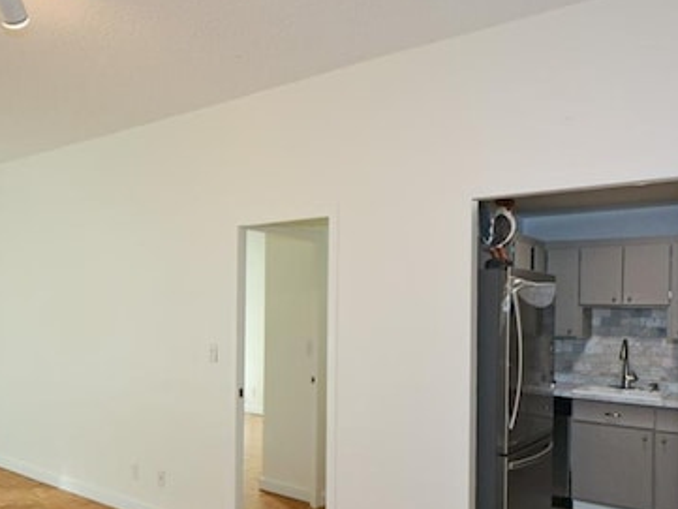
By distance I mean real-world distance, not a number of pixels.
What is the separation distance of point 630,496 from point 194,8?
4.20 m

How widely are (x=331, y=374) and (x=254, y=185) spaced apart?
129cm

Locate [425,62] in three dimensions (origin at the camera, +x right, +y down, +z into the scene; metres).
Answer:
(0.44, -0.96, 3.00)

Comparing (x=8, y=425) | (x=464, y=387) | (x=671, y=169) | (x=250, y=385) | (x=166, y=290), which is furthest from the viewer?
(x=250, y=385)

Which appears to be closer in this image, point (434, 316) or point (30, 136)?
point (434, 316)

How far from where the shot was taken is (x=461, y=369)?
277cm

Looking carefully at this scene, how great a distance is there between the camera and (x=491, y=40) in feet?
9.16

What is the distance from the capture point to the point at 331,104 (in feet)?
11.0

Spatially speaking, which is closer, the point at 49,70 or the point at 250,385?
the point at 49,70

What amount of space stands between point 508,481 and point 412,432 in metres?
0.65

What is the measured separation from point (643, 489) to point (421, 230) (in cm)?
275

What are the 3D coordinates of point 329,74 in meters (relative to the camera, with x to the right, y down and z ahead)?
(-0.04, -1.01, 3.39)

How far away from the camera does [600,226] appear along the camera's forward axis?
4.94m

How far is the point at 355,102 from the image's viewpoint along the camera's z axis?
326cm

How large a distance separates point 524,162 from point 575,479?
2.91m

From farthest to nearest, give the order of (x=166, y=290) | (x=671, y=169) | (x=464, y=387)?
1. (x=166, y=290)
2. (x=464, y=387)
3. (x=671, y=169)

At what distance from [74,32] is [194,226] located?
55.6 inches

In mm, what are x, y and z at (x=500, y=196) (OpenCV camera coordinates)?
(756, -266, 2712)

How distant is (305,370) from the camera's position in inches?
181

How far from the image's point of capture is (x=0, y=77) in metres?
3.62

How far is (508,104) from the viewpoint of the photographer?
8.93 ft

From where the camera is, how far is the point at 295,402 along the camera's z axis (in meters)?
4.62
